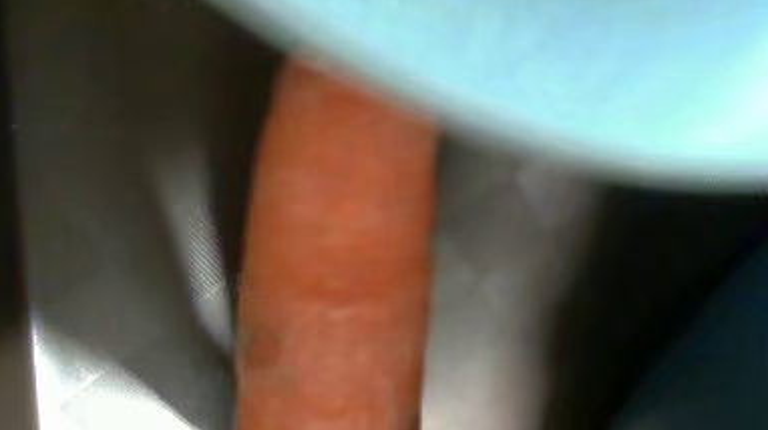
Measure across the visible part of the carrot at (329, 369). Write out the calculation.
Physical span ≈ 2.2 cm
Opposite edges: (237, 364), (420, 375)
Span in the image = √((420 - 237)² + (375 - 364)²) = 183 px
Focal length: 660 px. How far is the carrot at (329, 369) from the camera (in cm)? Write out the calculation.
Depth = focal length × physical span / span in the image = 660 × 2.2 / 183 = 7.9 cm
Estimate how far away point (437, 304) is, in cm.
10.0
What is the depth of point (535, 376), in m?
0.11
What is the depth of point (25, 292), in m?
0.09
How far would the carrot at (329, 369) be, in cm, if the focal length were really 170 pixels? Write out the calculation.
Depth = focal length × physical span / span in the image = 170 × 2.2 / 183 = 2.0 cm
